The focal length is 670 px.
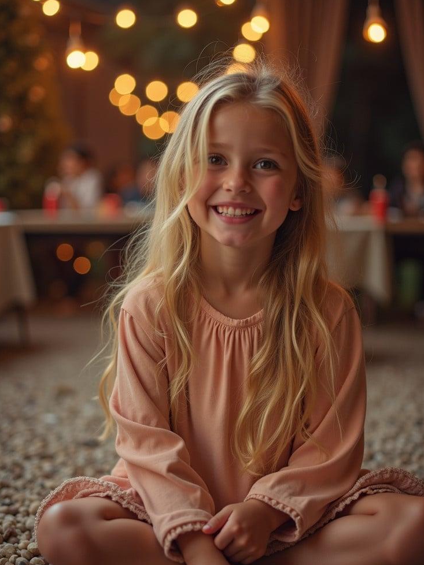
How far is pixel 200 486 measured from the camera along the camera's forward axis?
1157mm

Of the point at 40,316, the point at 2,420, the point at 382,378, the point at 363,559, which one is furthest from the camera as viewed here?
the point at 40,316

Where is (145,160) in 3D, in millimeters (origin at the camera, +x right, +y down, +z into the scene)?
(-830, -1527, 8379)

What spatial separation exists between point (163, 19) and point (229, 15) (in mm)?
746

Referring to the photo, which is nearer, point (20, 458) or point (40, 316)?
point (20, 458)

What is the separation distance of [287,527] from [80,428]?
1.35 m

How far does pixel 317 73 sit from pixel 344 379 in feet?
16.0

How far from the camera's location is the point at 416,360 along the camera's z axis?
3.50 m

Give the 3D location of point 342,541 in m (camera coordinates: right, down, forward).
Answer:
(0.22, 0.44, 1.14)

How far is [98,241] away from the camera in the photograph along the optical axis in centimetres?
510

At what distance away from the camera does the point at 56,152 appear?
606 centimetres

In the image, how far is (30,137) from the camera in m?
5.77

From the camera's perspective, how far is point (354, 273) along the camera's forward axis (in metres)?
3.72

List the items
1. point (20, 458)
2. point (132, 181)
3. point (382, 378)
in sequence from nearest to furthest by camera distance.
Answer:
point (20, 458) → point (382, 378) → point (132, 181)

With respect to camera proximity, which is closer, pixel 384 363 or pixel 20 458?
pixel 20 458

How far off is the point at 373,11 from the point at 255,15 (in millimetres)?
747

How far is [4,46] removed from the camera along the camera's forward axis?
18.0ft

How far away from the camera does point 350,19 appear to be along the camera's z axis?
657 centimetres

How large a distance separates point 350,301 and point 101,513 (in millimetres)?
610

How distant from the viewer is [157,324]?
1.25 metres

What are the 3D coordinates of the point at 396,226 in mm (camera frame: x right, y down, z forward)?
(1073, -328, 3906)

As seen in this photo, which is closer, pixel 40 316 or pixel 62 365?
pixel 62 365

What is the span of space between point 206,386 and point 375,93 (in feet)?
22.6
